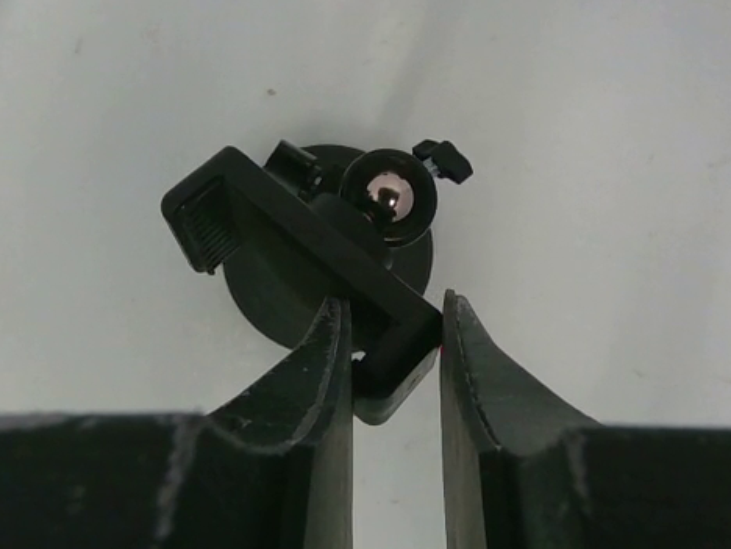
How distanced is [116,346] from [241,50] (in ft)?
0.57

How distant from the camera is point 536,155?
35.2cm

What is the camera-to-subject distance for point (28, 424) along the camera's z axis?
0.04 meters

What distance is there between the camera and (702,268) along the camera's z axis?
0.36 m

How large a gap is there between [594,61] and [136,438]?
0.38 m

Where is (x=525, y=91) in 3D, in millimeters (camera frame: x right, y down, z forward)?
(95, -108, 352)

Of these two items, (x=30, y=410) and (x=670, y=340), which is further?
(x=670, y=340)

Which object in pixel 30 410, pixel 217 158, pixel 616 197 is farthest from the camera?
pixel 616 197

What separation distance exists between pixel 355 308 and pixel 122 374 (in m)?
0.23

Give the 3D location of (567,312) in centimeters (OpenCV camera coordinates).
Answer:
(11.9, 2.2, 35.3)

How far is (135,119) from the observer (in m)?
0.34

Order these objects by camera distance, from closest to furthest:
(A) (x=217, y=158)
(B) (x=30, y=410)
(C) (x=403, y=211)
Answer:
1. (A) (x=217, y=158)
2. (C) (x=403, y=211)
3. (B) (x=30, y=410)

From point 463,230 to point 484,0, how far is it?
0.14m

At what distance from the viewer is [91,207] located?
334 millimetres

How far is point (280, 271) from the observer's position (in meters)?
0.17

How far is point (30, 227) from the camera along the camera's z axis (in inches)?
13.04

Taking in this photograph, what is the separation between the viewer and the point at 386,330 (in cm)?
11.6

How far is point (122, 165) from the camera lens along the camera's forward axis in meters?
0.34

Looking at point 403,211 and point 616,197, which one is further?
point 616,197

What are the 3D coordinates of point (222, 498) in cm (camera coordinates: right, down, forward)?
(-0.7, 1.2, 3.3)

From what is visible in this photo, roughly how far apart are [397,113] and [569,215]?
11.7 centimetres

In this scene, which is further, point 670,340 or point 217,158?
point 670,340

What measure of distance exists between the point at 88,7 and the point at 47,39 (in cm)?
2.8
